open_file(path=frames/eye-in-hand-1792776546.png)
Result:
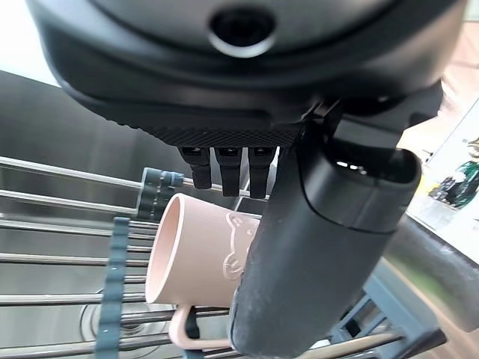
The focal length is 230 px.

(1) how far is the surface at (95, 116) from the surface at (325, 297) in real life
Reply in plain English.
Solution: The vector from the surface at (325, 297) to the surface at (95, 116) has a length of 359 mm.
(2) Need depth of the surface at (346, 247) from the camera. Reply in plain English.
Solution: The z-distance from the camera to the surface at (346, 247) is 76 mm.
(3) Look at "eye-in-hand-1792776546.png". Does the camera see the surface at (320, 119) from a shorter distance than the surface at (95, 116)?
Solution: yes
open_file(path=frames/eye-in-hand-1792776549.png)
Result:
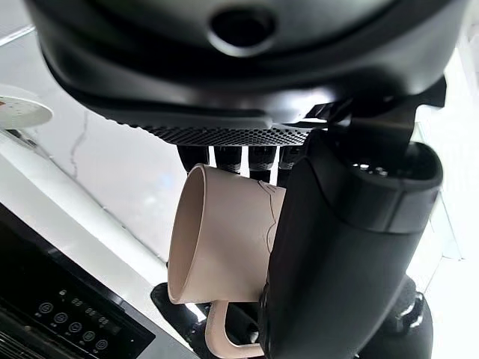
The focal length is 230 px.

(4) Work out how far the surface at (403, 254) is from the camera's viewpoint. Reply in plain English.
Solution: In camera coordinates, the surface at (403, 254) has a depth of 64 mm.
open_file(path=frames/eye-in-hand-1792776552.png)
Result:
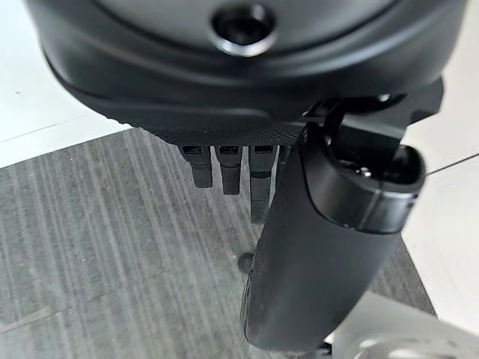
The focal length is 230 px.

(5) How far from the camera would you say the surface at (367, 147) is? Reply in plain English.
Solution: From the viewpoint of this photo, the surface at (367, 147) is 62 mm away.
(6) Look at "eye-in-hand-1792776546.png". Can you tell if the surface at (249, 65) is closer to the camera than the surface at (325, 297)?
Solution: yes
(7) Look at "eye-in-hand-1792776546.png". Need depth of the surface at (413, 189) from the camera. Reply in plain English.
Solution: Measured from the camera, the surface at (413, 189) is 70 mm away.
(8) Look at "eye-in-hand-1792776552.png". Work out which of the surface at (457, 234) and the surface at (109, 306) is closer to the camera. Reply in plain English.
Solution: The nearer to the camera, of the surface at (457, 234) and the surface at (109, 306), is the surface at (457, 234).
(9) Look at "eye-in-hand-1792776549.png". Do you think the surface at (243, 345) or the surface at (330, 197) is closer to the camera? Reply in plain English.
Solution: In the comparison between the surface at (243, 345) and the surface at (330, 197), the closer to the camera is the surface at (330, 197).
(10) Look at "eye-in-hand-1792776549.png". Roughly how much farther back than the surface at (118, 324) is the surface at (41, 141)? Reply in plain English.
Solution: The depth gap between the surface at (118, 324) and the farther surface at (41, 141) is 272 mm.
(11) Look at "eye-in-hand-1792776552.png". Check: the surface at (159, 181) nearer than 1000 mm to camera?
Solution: yes
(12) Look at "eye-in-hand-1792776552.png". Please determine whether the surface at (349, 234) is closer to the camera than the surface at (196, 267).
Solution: yes
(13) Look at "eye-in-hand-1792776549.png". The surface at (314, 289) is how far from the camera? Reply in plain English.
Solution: Seen from the camera, the surface at (314, 289) lies at a depth of 72 mm.
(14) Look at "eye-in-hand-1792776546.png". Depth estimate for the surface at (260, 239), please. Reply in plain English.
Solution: In camera coordinates, the surface at (260, 239) has a depth of 97 mm.
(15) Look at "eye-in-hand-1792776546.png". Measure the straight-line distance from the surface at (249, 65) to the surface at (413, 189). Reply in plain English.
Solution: Going straight from the surface at (249, 65) to the surface at (413, 189) covers 60 mm.
